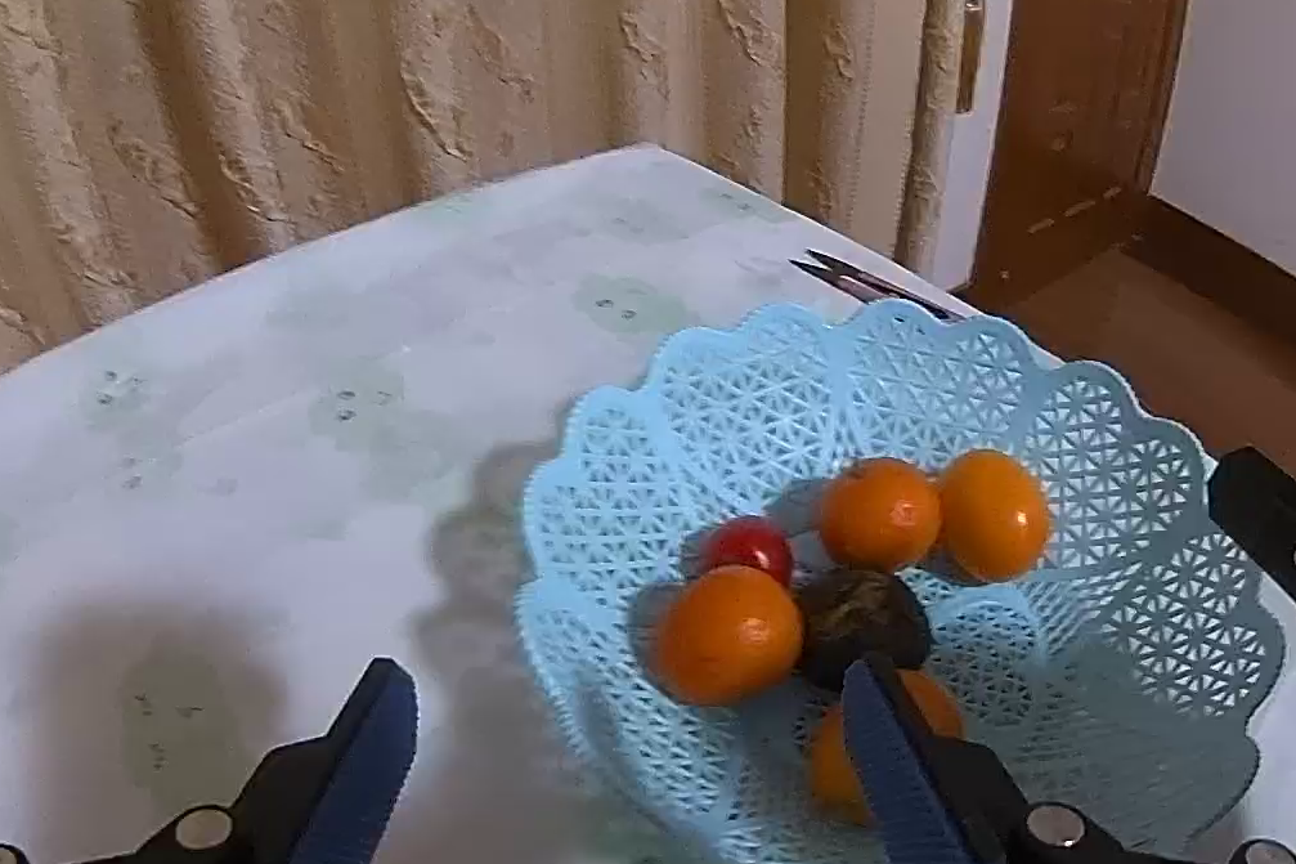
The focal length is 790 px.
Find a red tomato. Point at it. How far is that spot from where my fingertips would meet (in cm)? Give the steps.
Where the fingertips would meet: at (627, 671), depth ≈ 13.1 cm
Red tomato: at (748, 540), depth ≈ 23.2 cm
Forward = object depth - fingertip depth = 23.2 - 13.1 = 10.1 cm
Right of the fingertips ≈ 3.6 cm
Down from the fingertips ≈ -1.3 cm
Total distance = sqrt(forward^2 + right^2 + down^2) = sqrt(10.1^2 + 3.6^2 + (-1.3)^2) = 10.8 cm
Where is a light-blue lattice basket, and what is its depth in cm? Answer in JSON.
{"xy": [1112, 674], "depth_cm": 20.2}
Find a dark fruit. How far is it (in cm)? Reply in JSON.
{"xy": [855, 610], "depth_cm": 20.7}
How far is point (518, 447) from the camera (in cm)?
30.8
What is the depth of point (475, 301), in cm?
38.7
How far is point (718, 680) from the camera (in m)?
0.20
